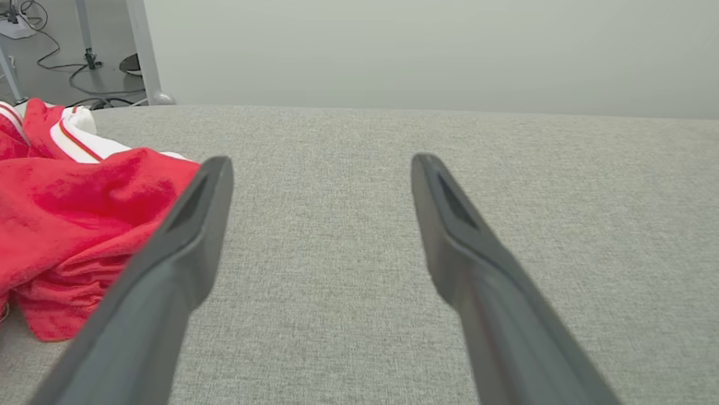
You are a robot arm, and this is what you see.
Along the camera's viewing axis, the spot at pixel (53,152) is 28 cm out.
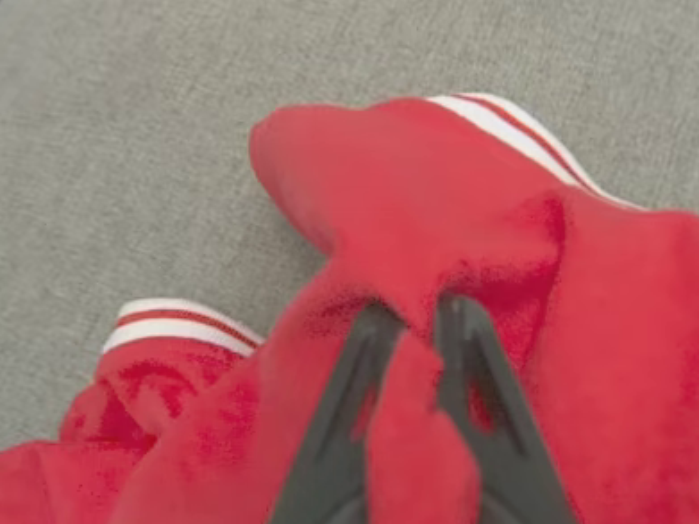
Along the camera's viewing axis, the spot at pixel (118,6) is 31 cm out.
